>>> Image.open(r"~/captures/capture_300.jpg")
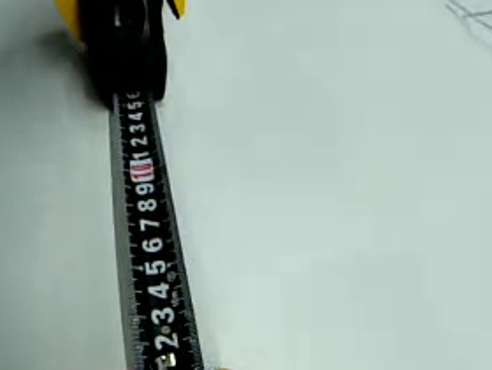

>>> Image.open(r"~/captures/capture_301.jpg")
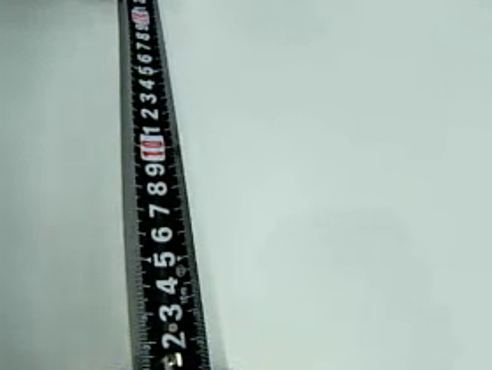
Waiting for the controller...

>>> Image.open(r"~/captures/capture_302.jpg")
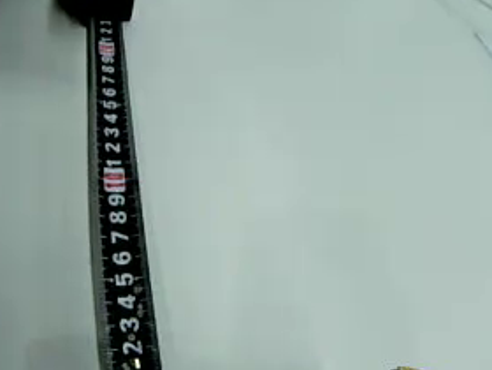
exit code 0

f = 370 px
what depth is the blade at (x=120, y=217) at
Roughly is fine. 16 cm.
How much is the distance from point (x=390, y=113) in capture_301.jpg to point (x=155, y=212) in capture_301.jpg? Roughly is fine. 13 cm.
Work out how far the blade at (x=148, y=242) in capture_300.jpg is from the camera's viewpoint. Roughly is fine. 15 cm.
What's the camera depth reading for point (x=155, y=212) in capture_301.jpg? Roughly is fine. 15 cm.
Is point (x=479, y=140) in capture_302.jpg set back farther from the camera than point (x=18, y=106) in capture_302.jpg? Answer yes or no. Yes.
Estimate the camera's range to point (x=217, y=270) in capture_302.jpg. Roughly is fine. 17 cm.
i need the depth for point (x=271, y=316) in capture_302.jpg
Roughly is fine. 16 cm.
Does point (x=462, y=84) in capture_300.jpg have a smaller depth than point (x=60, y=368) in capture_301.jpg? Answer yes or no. No.
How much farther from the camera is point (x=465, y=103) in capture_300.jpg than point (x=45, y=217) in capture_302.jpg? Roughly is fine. 8 cm.
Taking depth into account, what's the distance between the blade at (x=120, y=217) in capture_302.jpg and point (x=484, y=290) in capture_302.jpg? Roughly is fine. 21 cm.
